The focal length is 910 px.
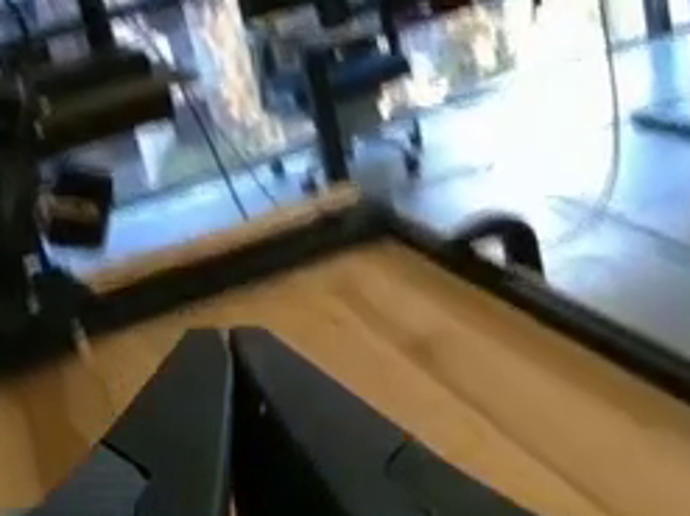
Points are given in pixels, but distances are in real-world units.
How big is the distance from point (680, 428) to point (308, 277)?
0.385 m

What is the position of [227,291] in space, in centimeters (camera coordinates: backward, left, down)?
(-88.5, 11.6, 3.2)

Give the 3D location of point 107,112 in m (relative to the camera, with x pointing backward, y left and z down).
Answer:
(-1.211, 0.327, -0.201)

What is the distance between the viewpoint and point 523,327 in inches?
28.50

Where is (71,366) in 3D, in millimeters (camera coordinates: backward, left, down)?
(-784, 244, 98)

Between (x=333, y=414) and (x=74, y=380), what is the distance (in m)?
0.717

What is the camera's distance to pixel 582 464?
56.1 cm

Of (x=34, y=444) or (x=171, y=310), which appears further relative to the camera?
(x=171, y=310)

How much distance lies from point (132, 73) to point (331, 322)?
0.636 meters

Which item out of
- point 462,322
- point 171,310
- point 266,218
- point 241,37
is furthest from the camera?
point 241,37

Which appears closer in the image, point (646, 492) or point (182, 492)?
point (182, 492)

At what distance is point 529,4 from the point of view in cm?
318.1

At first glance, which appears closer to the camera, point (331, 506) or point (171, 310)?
point (331, 506)

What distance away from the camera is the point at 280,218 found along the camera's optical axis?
39.39 inches

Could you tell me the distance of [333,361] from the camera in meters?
0.718

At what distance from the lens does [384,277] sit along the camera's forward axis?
33.54 inches

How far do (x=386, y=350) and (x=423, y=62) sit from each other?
11.371 ft

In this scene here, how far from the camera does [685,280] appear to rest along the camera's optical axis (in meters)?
2.966

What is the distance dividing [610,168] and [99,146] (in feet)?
9.927

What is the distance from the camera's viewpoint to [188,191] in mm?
3878

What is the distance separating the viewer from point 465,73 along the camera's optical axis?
163.46 inches

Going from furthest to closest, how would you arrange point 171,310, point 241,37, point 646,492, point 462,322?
point 241,37
point 171,310
point 462,322
point 646,492

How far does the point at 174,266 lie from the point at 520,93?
140.38 inches
